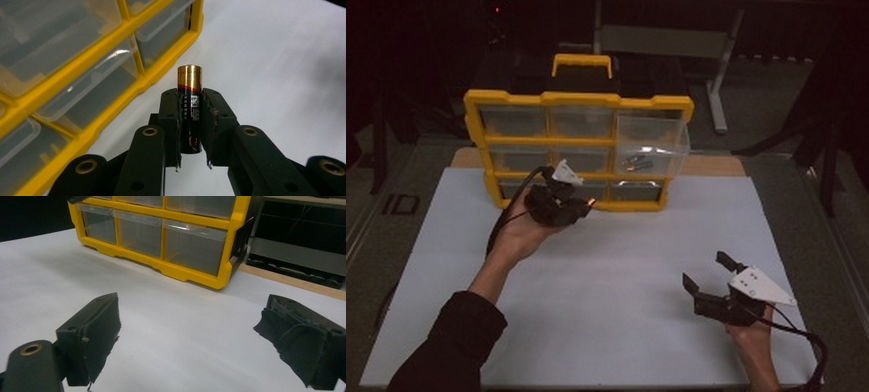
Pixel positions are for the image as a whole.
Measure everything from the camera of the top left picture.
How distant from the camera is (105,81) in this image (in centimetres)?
20.4

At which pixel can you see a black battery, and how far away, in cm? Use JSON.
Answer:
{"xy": [190, 108], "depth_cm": 9.1}

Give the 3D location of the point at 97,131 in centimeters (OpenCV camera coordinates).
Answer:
(-9.7, 4.3, 22.9)

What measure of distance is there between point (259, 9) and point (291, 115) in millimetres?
236

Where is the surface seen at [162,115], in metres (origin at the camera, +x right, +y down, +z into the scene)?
(-0.004, 0.007, 0.073)

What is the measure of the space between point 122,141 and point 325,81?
0.327 m

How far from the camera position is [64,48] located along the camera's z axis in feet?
0.466

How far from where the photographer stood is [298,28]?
1.105 ft

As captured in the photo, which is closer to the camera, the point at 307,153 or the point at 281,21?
the point at 307,153

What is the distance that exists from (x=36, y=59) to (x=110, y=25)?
6.7cm

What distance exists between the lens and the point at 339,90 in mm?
274

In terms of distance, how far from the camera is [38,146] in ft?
0.574

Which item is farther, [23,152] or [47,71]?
[23,152]

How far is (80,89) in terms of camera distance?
167mm

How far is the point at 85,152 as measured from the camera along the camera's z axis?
0.751 ft

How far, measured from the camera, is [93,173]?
0.054 meters

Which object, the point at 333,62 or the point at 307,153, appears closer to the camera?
the point at 307,153

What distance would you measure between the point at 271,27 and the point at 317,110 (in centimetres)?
17.7
